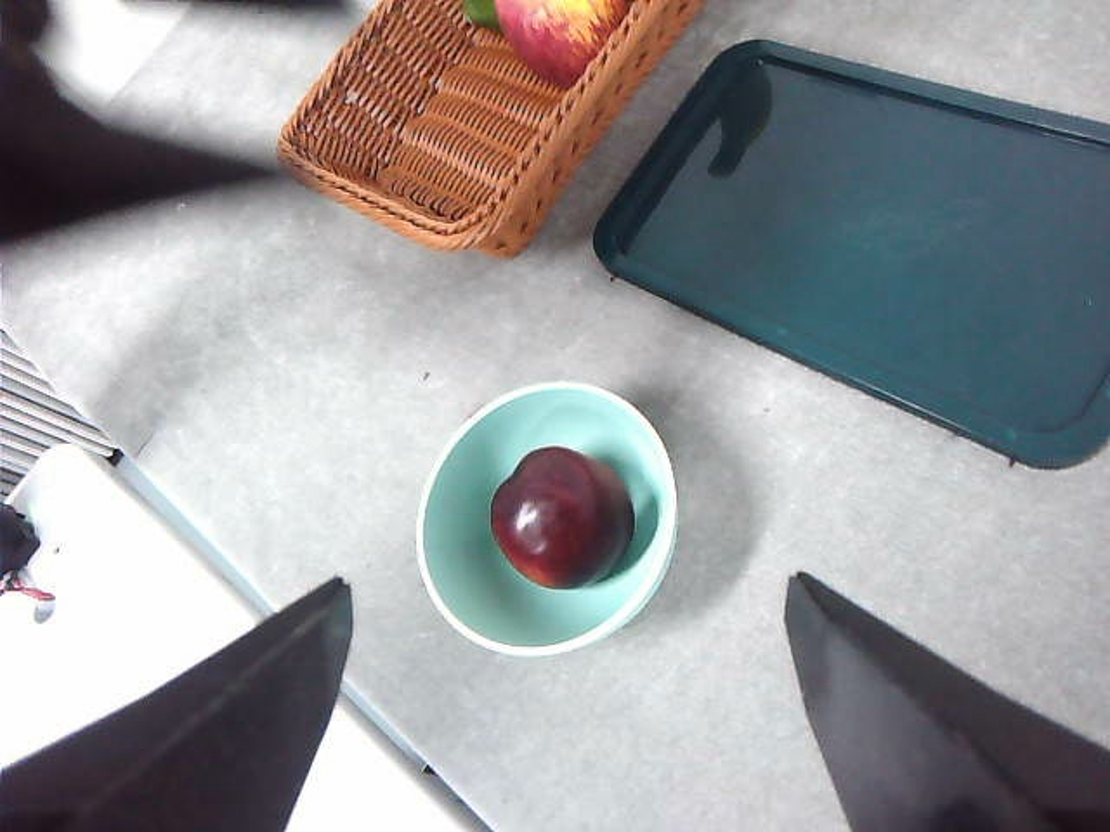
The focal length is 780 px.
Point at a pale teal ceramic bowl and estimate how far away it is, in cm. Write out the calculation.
Pixel: (507, 614)
Edges: (546, 383), (546, 654)
Size in pixels = 654 − 383 = 271 px
Actual size ≈ 12.1 cm
Distance from the camera = focal length × actual size / size in pixels = 780 × 12.1 / 271 = 34.8 cm
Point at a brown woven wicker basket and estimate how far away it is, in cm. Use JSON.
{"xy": [425, 129], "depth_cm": 52.5}
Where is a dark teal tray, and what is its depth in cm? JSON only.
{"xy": [899, 233], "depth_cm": 38.0}
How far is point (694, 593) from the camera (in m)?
0.353
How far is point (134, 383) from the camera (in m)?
0.545
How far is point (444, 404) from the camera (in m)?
0.444
